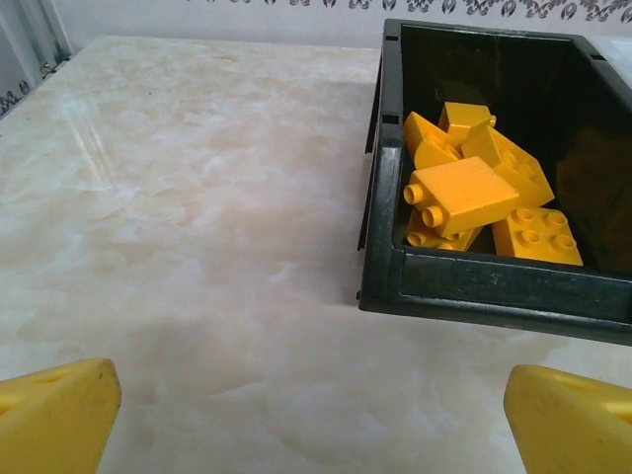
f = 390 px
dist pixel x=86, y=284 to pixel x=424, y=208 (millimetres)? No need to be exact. 170 millimeters
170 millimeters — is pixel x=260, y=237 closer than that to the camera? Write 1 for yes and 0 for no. 0
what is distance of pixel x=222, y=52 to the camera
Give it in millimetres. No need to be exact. 391 millimeters
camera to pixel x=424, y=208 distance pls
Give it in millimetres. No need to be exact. 180 millimeters
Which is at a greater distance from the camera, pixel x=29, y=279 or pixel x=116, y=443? Pixel x=29, y=279
